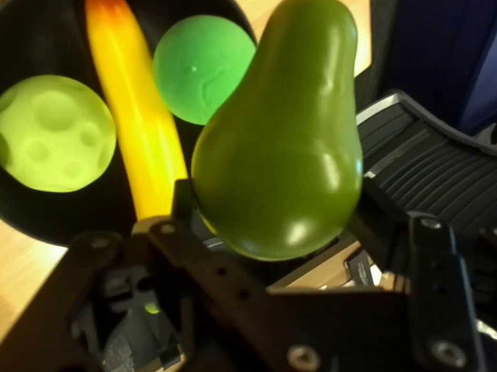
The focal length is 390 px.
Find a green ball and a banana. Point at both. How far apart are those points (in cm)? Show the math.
Green ball: at (198, 66), depth ≈ 20.5 cm
Banana: at (144, 113), depth ≈ 22.5 cm
Offset in the image plane ≈ 3.9 cm
Depth offset = 22.5 − 20.5 = 2.0 cm
Total distance = √(offset in the image plane² + depth offset²) = √(3.9² + 2.0²) = 4.4 cm
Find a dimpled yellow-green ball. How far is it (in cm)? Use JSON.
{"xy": [51, 136], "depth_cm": 19.2}
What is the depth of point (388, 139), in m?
1.191
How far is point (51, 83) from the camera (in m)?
0.190
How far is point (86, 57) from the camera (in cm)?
23.5
